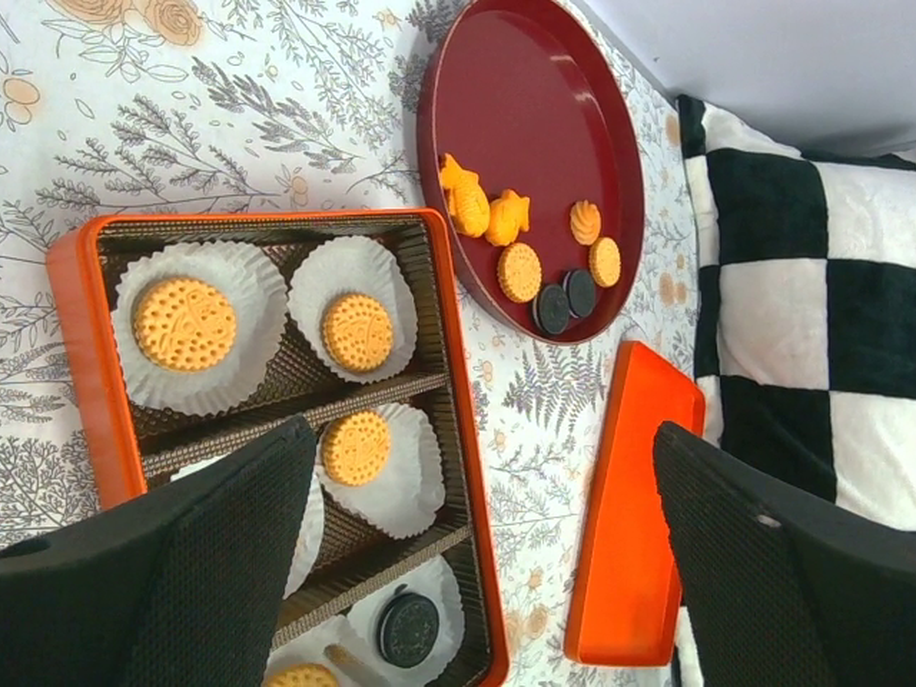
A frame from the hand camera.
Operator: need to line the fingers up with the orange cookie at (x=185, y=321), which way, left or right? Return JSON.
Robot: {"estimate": "left"}
